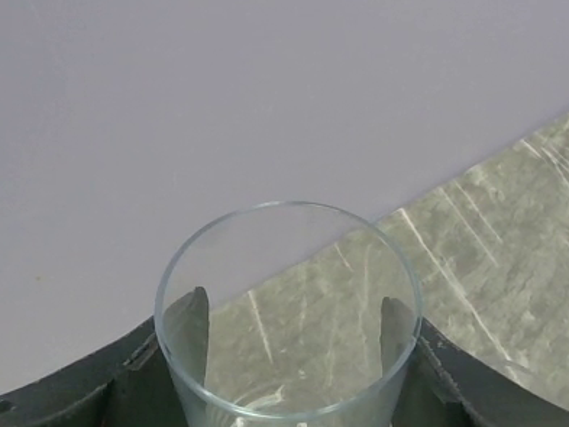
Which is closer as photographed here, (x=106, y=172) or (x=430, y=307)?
(x=106, y=172)

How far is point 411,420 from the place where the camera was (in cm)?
10.5

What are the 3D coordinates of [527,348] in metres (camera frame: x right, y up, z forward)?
(0.165, -0.091, 0.370)

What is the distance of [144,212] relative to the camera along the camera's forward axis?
0.298 meters

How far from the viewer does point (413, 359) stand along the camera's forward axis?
10.6 centimetres

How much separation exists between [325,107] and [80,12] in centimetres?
15.6

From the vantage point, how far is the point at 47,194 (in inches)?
10.10

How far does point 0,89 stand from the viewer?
0.217 metres

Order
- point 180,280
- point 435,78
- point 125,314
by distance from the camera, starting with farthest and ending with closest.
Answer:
point 435,78
point 125,314
point 180,280

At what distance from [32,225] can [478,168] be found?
1.230ft

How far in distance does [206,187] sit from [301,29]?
0.319ft

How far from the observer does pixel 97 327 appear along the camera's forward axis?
32.7 centimetres

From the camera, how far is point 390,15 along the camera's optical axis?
12.75 inches

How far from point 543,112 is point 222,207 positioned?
0.362m

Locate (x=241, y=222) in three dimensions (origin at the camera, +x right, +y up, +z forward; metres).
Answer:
(-0.010, -0.002, 0.139)

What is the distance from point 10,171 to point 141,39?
0.076 metres

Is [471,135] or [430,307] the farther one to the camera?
[471,135]

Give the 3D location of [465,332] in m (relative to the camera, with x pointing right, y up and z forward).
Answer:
(0.124, -0.082, 0.379)

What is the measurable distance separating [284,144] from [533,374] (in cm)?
22.0

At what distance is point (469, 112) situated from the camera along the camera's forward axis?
1.467 ft

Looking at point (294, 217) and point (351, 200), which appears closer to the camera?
point (294, 217)

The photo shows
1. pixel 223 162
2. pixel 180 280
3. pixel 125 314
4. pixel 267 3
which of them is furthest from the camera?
pixel 125 314

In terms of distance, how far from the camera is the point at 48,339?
0.309m
